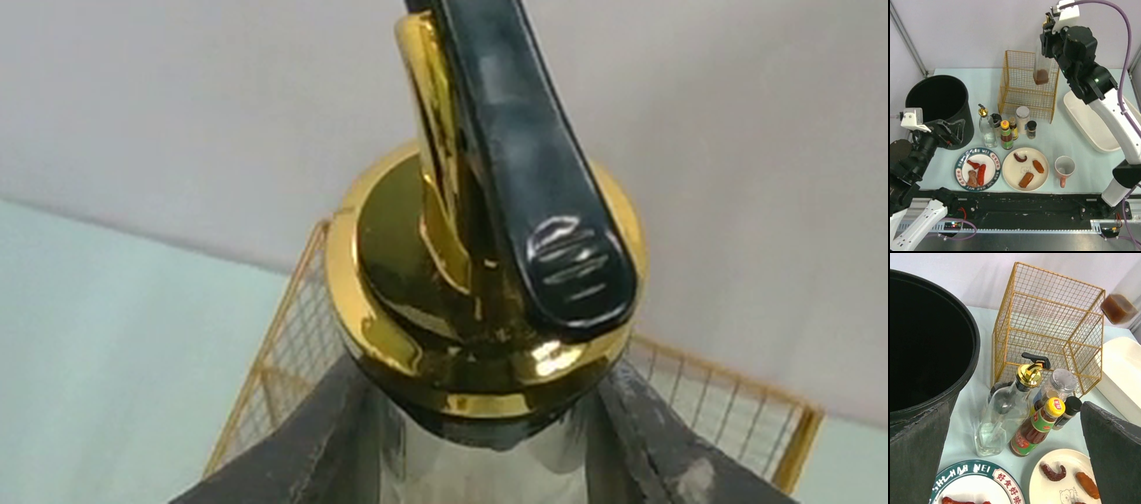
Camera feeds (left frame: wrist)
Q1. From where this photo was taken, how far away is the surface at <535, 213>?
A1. 0.078 metres.

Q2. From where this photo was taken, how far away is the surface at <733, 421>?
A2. 0.695 metres.

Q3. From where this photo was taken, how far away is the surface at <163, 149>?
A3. 0.736 metres.

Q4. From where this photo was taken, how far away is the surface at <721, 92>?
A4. 0.537 metres.

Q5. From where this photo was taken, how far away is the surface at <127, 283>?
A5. 0.795 metres.

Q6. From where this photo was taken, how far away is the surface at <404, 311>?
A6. 0.098 metres.

